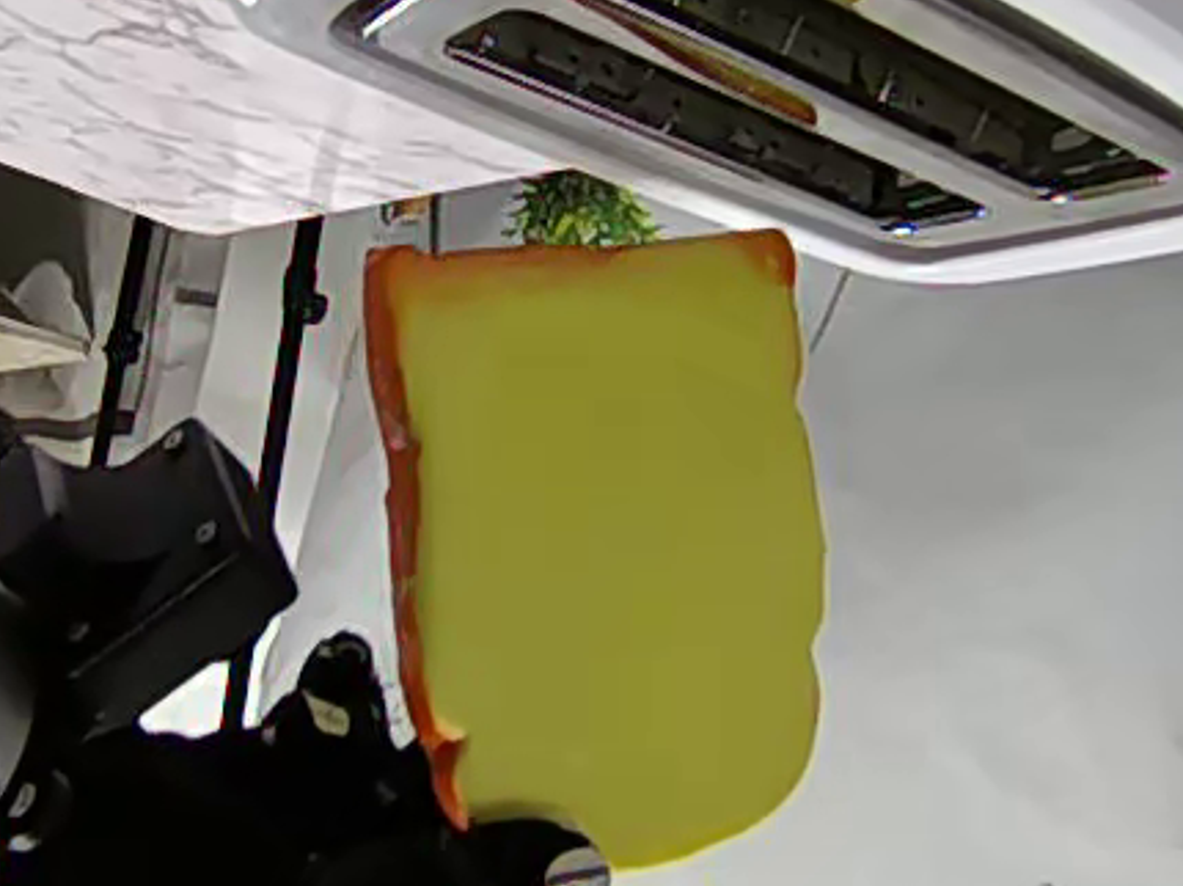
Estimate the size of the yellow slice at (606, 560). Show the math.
Physical size ≈ 13.3 cm
Edge pixels: (574, 248), (638, 866)
Apparent size = √((638 − 574)² + (866 − 248)²) = 621 px
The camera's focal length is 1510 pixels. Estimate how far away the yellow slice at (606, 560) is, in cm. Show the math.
Depth = focal length × physical size ÷ apparent size = 1510 × 13.3 ÷ 621 = 32.3 cm
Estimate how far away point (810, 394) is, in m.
0.933
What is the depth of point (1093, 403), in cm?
84.8
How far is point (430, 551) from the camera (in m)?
0.309
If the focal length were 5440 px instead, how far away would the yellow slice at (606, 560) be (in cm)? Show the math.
Depth = focal length × physical size ÷ apparent size = 5440 × 13.3 ÷ 621 = 116.5 cm
